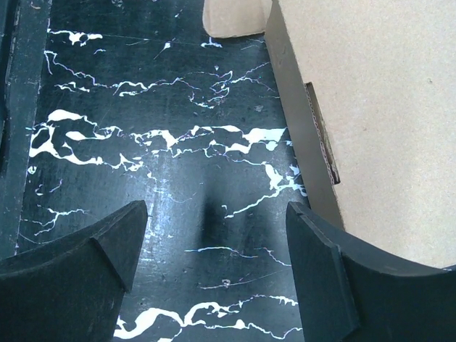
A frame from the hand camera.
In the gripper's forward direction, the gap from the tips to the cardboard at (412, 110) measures 0.055 meters.
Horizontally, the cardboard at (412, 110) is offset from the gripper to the right.
